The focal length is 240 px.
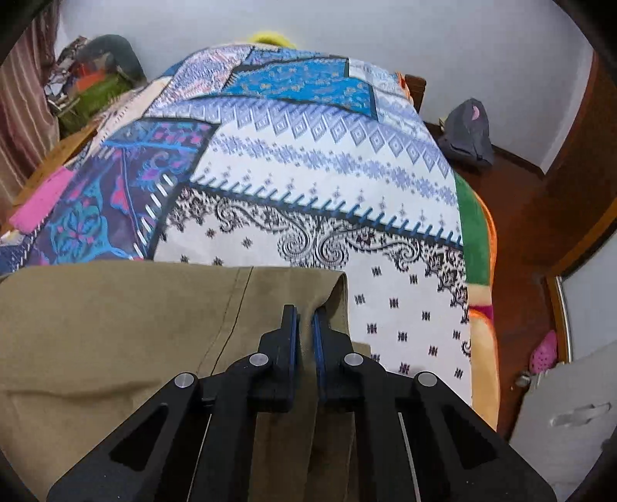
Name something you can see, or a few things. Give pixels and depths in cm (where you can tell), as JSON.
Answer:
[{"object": "pink shoe", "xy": [544, 351]}, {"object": "grey bag", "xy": [467, 135], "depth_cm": 89.7}, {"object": "khaki pants", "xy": [115, 320], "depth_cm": 11.4}]

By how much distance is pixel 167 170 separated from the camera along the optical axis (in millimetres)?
169

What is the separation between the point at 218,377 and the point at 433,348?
0.121 m

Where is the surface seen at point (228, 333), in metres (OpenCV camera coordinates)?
(-0.038, 0.041, 0.116)

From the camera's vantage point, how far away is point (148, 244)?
0.489 ft

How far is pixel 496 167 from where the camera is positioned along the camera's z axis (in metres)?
1.075

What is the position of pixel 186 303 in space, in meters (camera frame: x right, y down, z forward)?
(-0.066, 0.027, 0.123)

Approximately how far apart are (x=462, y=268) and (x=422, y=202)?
0.061 metres

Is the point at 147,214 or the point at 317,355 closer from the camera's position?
the point at 317,355

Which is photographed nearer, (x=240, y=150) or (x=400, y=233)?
(x=400, y=233)

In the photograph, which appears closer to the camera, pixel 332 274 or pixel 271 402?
pixel 271 402

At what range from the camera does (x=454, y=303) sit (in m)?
0.136

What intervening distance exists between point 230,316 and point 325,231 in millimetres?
83

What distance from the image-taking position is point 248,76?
0.335 m

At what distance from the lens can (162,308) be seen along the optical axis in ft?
0.399

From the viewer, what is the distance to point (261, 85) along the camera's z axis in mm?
247

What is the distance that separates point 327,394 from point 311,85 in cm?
30.8

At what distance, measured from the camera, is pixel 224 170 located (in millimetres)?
175
